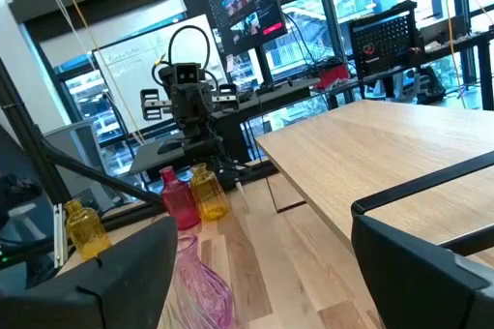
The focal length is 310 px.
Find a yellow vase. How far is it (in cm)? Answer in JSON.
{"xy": [209, 194], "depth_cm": 63.2}
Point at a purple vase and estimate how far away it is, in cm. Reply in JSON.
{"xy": [207, 288], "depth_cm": 43.1}
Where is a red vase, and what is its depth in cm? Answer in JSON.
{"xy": [179, 202], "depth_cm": 64.4}
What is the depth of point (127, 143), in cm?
326.5
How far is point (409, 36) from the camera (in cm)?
231.1
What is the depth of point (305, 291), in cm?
36.6
